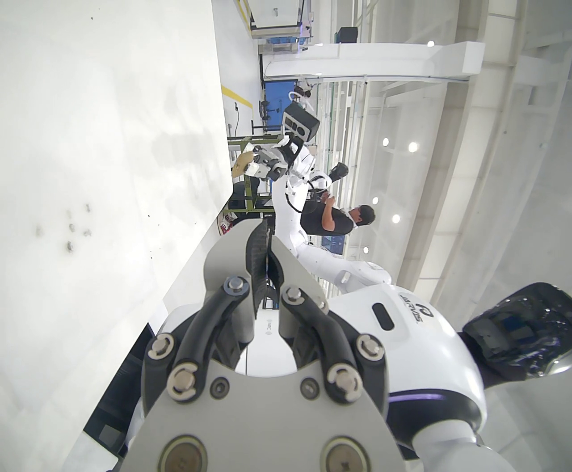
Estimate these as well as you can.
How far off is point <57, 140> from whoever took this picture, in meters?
~0.183 m.

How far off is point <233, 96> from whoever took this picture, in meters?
~3.025 m.

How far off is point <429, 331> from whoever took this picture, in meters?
~0.353 m.

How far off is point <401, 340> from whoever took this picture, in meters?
~0.349 m.

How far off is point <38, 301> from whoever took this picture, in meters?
~0.165 m.

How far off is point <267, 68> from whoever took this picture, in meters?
~4.207 m.

